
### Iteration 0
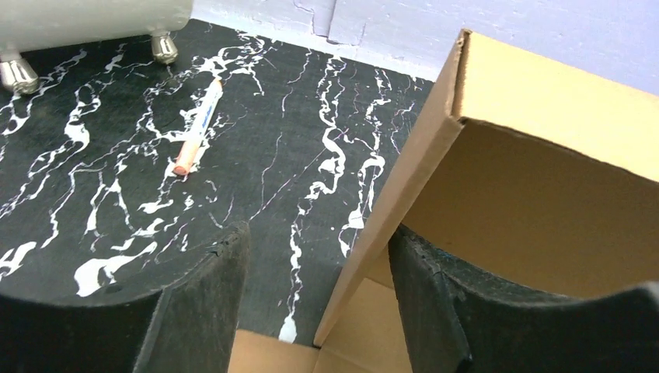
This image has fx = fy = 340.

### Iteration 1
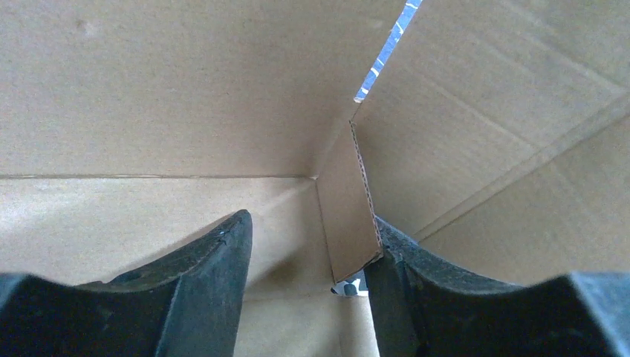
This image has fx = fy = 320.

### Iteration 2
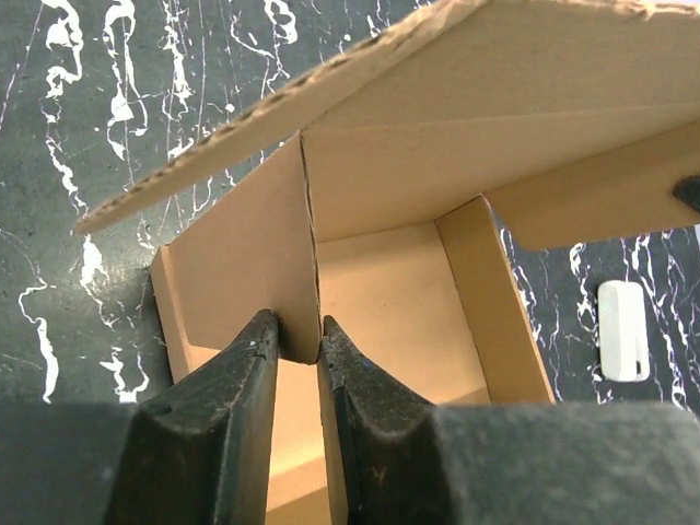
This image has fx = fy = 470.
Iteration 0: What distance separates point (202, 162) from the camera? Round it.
About 29 cm
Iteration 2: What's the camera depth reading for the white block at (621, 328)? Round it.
About 52 cm

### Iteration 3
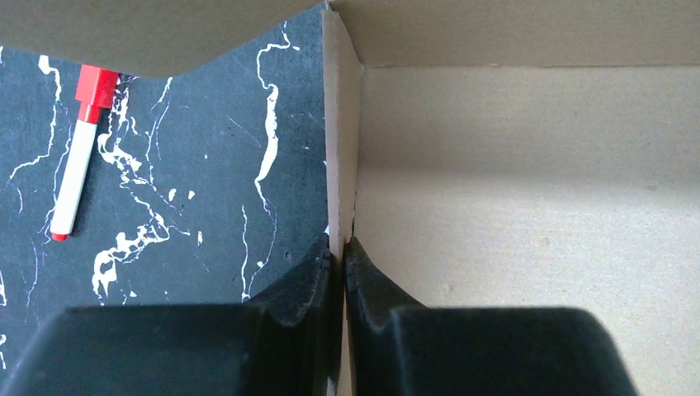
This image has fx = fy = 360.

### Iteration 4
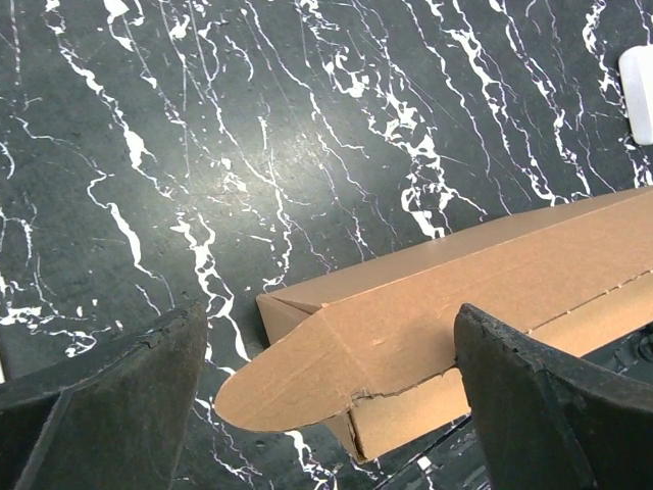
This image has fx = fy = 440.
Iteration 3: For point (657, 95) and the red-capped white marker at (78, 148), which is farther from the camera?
The red-capped white marker at (78, 148)
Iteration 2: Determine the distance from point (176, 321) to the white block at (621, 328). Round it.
About 46 cm
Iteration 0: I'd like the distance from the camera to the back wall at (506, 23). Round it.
About 41 cm
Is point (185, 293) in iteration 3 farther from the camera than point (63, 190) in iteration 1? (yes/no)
Yes
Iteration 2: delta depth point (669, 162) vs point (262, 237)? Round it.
About 12 cm
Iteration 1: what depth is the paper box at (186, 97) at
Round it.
About 11 cm
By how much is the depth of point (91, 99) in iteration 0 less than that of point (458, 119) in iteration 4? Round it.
11 cm
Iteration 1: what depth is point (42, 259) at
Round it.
About 12 cm
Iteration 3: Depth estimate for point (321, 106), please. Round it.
About 17 cm
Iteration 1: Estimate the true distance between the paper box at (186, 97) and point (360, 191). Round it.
About 7 cm
